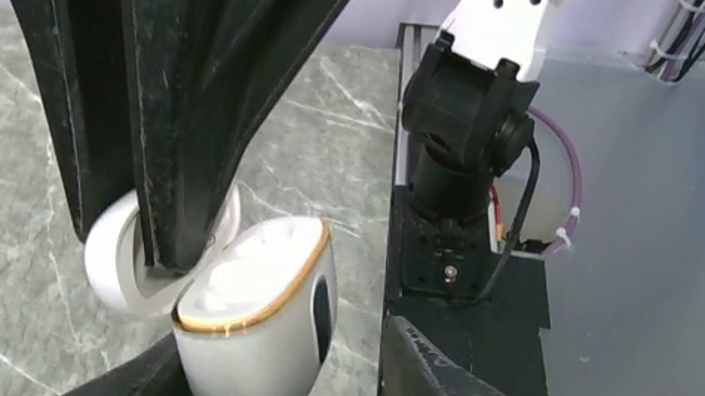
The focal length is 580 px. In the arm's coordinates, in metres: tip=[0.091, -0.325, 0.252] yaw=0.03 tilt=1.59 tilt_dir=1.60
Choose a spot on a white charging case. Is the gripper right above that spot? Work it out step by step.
White charging case: pixel (256, 315)
Going straight down, the gripper lands at: (301, 327)
Offset right in the image ≈ -0.007 m
Offset up in the image ≈ -0.027 m (measured in the arm's xy plane; from this camera angle, the point appears above the landing spot)
Image right, in the arm's axes = (cos(yaw), sin(yaw)) = (cos(0.03), sin(0.03)) = (1.000, 0.030)
Image up, in the arm's axes = (-sin(yaw), cos(yaw)) = (-0.030, 1.000)
Move = offset right * image right + offset up * image up = -0.007 * (1.000, 0.030) + (-0.027) * (-0.030, 1.000) = (-0.006, -0.027) m
Goal = tip + move = (0.091, -0.325) + (-0.006, -0.027) = (0.085, -0.352) m
Distance to move = sqrt((-0.006)^2 + (-0.027)^2) = 0.028 m
Lined up (within 0.02 m)? 0.028 >= 0.02, so no
